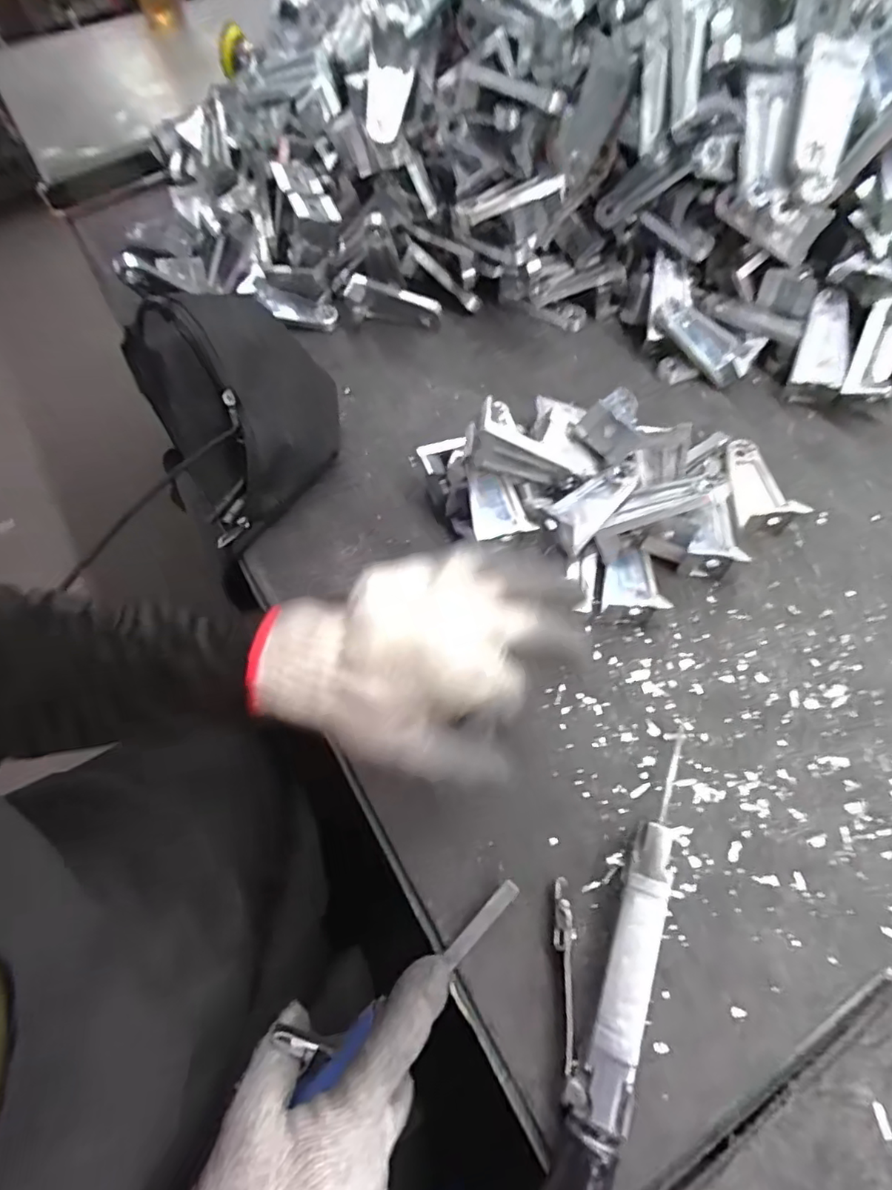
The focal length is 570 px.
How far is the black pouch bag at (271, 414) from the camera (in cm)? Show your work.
Edges: (144, 298), (245, 548)
True size ≈ 24.3 cm
Size in pixels = sqrt((245 - 144)^2 + (548 - 298)^2) = 270 px
Depth = focal length * true size / size in pixels = 570 * 24.3 / 270 = 51.3 cm
